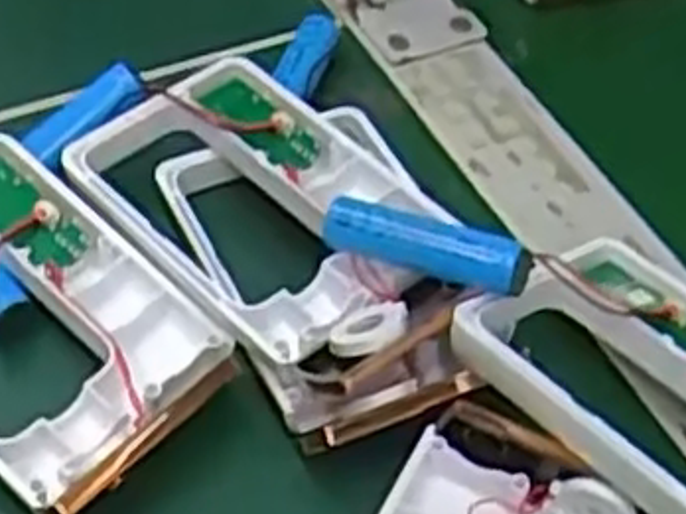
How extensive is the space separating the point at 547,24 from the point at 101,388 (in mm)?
240

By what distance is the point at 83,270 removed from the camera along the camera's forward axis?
34.4cm

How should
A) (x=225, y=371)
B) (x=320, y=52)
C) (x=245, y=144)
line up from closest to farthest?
(x=225, y=371), (x=245, y=144), (x=320, y=52)

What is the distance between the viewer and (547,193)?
39.6 centimetres

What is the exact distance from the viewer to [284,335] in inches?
12.60

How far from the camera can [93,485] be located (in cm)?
29.2

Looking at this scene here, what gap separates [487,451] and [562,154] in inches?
5.05

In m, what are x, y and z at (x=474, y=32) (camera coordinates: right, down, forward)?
(0.045, -0.077, 0.441)

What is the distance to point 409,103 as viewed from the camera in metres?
0.425

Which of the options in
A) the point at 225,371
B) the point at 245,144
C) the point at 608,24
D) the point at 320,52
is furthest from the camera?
the point at 608,24

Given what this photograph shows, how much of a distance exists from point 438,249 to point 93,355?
0.093 meters

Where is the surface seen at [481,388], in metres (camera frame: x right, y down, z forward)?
(0.035, 0.033, 0.323)

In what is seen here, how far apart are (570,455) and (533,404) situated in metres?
0.015

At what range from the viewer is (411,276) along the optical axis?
1.099 ft

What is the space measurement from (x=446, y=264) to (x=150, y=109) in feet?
0.339

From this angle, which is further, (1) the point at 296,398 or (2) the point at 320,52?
(2) the point at 320,52

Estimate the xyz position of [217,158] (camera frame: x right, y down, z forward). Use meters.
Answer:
(-0.037, -0.029, 0.376)

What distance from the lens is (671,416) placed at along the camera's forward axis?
1.114 ft

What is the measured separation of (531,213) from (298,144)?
0.076 metres

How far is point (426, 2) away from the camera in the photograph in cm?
44.9

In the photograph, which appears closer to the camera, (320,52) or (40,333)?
(40,333)

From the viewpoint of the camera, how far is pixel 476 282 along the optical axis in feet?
1.060
